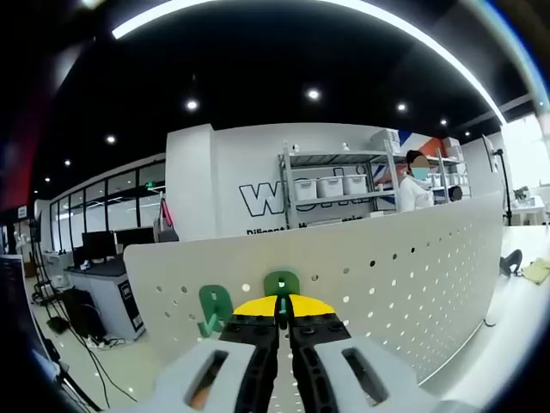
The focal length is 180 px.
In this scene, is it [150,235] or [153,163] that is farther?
[153,163]

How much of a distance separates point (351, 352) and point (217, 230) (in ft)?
8.142

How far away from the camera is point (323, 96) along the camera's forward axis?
8.071ft

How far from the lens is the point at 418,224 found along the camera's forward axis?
0.140 m

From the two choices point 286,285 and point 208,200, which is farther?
point 208,200

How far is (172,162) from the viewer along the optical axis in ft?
7.231

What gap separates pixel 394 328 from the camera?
5.33 inches

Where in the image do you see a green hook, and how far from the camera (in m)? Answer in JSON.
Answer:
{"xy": [281, 283], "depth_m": 0.119}

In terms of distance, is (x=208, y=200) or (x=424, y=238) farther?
(x=208, y=200)

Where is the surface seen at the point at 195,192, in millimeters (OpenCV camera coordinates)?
(-1121, -241, 2223)

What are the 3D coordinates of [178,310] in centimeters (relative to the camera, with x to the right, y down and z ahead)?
(-8.5, 8.3, 11.8)

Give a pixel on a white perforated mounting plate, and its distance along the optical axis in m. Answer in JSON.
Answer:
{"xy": [412, 275], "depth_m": 0.138}

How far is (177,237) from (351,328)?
2.426 m

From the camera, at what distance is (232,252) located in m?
0.124

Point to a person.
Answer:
(416, 188)

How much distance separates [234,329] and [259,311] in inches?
0.85

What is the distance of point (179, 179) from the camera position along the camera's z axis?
2.205m

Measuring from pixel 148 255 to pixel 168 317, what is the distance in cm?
5.8

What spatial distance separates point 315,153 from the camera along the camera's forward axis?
2.084m

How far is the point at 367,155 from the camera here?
2264mm
